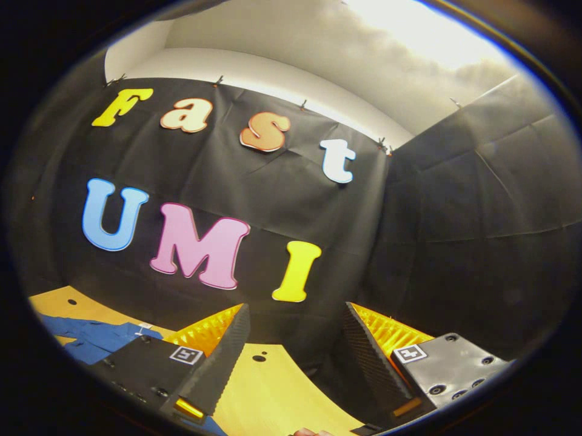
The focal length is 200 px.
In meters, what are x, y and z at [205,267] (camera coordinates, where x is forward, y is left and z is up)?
(0.666, 0.323, -0.211)

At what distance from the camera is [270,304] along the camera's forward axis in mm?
741

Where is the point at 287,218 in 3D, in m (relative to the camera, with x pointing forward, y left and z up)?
(0.817, 0.014, -0.004)

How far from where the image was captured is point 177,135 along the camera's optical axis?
68.6 cm

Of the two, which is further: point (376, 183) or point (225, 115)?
point (376, 183)

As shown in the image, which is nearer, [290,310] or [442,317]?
[442,317]

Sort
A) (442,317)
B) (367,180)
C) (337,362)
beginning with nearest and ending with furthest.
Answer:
1. (442,317)
2. (337,362)
3. (367,180)

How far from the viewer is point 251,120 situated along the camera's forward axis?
833 mm

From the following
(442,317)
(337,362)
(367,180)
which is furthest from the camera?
(367,180)

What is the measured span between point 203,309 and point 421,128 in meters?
2.880

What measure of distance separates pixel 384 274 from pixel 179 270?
88.7cm

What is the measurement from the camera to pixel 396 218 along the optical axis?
2.911 feet

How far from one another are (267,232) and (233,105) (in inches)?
29.96

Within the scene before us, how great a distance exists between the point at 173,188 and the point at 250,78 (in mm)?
1178

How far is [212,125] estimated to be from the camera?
751 millimetres

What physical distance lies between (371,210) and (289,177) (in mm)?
494

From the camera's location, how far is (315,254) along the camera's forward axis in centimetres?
84.6

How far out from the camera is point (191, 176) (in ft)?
2.264

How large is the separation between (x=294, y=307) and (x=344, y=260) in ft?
1.136

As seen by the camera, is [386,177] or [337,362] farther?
[386,177]

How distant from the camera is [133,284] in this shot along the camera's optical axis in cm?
54.3

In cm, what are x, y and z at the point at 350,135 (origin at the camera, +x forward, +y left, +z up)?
(106.8, -36.8, 58.4)

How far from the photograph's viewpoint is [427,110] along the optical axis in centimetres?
148.1
